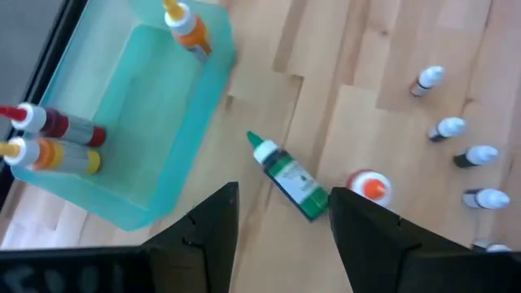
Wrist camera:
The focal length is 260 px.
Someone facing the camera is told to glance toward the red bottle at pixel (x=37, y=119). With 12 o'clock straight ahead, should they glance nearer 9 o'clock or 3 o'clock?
3 o'clock

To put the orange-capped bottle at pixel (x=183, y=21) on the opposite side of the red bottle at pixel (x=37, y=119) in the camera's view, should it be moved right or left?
left

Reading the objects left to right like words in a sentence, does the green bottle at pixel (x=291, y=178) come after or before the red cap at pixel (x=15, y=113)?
after

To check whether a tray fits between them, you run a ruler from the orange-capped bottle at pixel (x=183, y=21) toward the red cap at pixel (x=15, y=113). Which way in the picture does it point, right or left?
left

